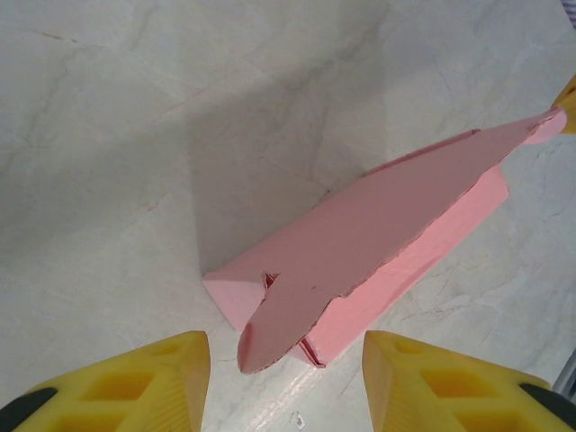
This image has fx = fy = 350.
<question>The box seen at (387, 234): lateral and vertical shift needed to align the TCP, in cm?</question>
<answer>Right 3.6 cm, up 1.3 cm.</answer>
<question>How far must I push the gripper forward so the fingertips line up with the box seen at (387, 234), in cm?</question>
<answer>4.0 cm.</answer>
